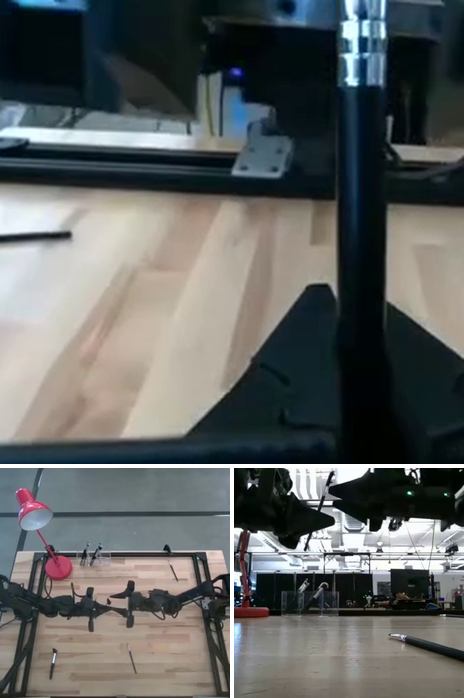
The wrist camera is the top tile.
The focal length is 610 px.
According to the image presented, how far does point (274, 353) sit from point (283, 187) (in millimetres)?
525

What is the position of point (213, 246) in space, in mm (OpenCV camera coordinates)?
(-14, 11, 514)

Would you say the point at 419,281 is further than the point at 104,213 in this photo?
No

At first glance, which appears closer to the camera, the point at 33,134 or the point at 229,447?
the point at 229,447

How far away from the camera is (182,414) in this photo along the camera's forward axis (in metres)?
0.341

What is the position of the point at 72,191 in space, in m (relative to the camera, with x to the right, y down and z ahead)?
(-0.155, -0.041, 0.620)

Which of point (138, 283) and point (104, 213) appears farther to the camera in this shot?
point (104, 213)

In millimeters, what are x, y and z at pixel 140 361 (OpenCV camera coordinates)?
(-55, 78, 383)

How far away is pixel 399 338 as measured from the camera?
8.3cm

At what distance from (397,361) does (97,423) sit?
0.289 metres

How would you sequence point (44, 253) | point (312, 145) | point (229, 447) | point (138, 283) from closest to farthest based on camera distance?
1. point (229, 447)
2. point (138, 283)
3. point (44, 253)
4. point (312, 145)

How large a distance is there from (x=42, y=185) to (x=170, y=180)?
12.8cm

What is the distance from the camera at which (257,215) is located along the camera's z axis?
56.1 cm

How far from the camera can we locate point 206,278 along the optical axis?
1.535 ft

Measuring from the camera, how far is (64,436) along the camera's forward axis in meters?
0.330

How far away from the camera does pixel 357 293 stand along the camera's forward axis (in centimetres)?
8.6

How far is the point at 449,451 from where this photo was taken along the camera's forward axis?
56mm

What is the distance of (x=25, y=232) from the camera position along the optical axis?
54.2cm

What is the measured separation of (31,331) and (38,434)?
0.319ft

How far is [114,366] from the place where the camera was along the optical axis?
0.378 metres

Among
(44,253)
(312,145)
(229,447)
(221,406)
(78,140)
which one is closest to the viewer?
(229,447)

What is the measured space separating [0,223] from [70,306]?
160 mm

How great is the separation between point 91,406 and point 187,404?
5.3 centimetres
